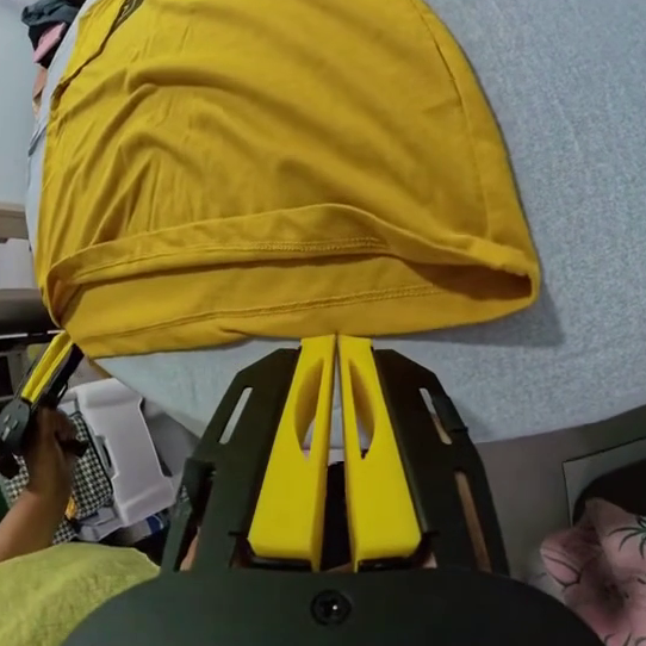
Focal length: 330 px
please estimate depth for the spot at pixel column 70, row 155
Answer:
approx. 44.2cm
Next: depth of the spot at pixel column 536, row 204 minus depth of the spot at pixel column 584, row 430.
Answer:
approx. -80.8cm
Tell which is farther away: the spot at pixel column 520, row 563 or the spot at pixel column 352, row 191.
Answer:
the spot at pixel column 520, row 563
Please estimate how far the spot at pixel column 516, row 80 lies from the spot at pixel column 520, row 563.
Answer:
approx. 170.8cm
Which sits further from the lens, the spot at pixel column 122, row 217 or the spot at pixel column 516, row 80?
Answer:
the spot at pixel column 122, row 217
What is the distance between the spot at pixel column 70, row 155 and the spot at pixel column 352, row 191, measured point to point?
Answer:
approx. 54.0cm
